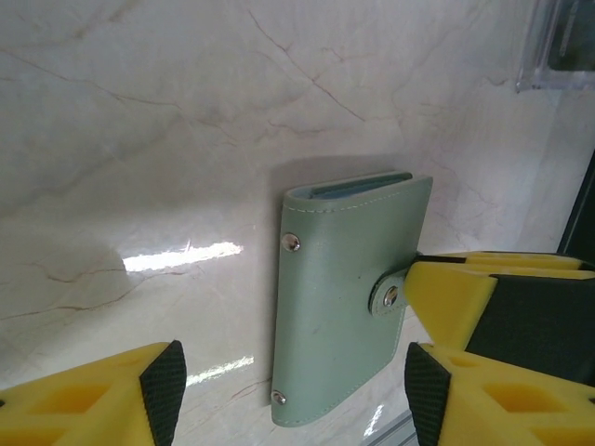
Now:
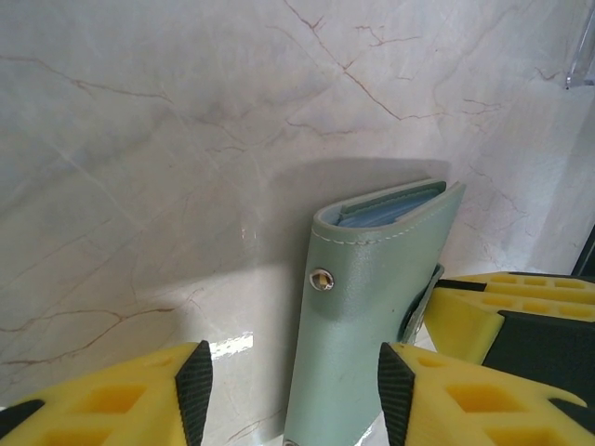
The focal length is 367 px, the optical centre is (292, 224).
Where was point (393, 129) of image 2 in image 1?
[359, 128]
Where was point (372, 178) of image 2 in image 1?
[343, 169]
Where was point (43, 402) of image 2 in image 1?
on the gripper
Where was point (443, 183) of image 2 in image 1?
[409, 174]
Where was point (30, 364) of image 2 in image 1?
[77, 310]
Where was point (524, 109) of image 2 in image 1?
[479, 110]
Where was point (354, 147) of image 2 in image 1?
[326, 143]
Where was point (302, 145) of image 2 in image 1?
[282, 141]
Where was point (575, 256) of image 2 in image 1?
[554, 248]
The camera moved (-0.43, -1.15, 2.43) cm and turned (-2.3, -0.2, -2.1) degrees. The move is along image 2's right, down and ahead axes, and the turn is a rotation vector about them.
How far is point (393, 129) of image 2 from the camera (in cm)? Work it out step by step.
Match in image 1: (359, 128)
Lens distortion: small
With the camera's turn undone = (359, 128) rotated by (2.3, 0.2, 2.1) degrees = (365, 115)
Parallax in x = 365 - 393 = -28 px
Pixels from centre = 365 - 292 = 73 px
Depth = (focal length · move right - pixels from centre · move ahead) / parallax = (367 · (-0.43) - 73 · 2.43) / (-28) = (-157.81 - 177.39) / (-28) = -335.2 / (-28) = 12.0 cm
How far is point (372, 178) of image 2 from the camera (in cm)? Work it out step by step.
Match in image 1: (343, 169)
Lens distortion: small
With the camera's turn undone = (343, 169) rotated by (2.3, 0.2, 2.1) degrees = (347, 156)
Parallax in x = 347 - 372 = -25 px
Pixels from centre = 347 - 292 = 55 px
Depth = (focal length · move right - pixels from centre · move ahead) / parallax = (367 · (-0.43) - 55 · 2.43) / (-25) = (-157.81 - 133.65) / (-25) = -291.46 / (-25) = 11.7 cm
